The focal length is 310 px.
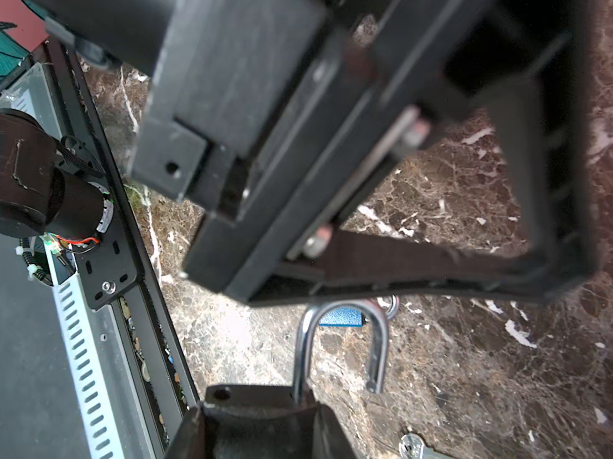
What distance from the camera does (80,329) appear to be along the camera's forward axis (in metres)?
0.31

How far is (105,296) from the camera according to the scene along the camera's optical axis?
30.2 centimetres

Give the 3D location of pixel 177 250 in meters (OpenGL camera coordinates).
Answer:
(-0.135, -0.021, -0.310)

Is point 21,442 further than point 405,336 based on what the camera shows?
Yes

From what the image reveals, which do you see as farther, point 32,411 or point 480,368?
point 32,411

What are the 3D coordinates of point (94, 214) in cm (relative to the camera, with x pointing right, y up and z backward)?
(-22.4, 1.5, -30.1)

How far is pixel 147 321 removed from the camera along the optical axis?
0.30 meters

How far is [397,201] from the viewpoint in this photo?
0.28 metres

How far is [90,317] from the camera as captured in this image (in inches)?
12.09

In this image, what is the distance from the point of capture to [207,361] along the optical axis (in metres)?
0.28

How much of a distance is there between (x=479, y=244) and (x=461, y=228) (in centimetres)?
1.7

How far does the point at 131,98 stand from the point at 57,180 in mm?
153

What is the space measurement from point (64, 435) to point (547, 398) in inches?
16.54

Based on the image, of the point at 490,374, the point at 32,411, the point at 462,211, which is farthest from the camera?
the point at 32,411

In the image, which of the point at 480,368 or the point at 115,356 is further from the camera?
the point at 115,356

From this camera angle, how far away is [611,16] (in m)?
0.29

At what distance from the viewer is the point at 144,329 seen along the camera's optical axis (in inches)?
11.64

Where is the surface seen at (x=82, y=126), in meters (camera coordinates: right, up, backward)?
(-0.293, 0.127, -0.375)

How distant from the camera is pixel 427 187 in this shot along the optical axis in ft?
0.92

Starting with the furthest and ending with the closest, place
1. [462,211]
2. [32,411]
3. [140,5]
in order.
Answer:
[32,411]
[462,211]
[140,5]

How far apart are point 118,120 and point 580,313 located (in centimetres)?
47.3

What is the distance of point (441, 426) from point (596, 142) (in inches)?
8.76

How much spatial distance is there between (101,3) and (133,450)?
1.110 feet
